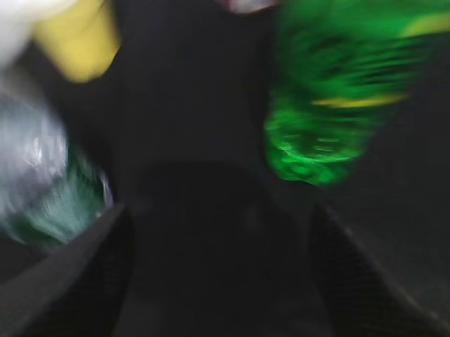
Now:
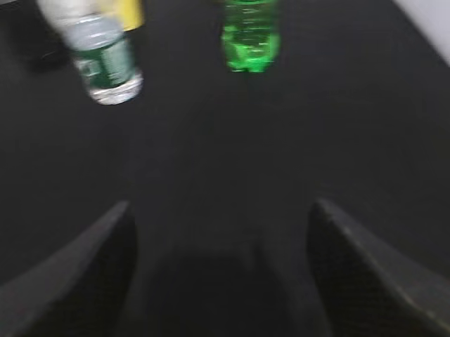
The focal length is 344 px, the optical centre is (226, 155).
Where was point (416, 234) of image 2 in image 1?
out of view
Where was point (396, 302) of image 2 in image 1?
on the gripper
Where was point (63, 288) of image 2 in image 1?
on the gripper
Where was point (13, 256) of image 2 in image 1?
out of view
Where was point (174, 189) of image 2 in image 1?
out of view
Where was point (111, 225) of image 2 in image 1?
on the gripper
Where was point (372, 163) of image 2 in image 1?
out of view
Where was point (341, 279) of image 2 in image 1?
on the gripper
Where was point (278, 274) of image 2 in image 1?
out of view
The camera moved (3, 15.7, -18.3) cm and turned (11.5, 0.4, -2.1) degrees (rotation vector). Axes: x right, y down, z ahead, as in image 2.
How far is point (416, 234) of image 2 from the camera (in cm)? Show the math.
In image 1: out of view, so can't triangulate
Depth ≈ 25.8 cm
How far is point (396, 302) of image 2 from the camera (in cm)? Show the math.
In image 1: it moves with the camera, so can't triangulate
Depth ≈ 6.6 cm
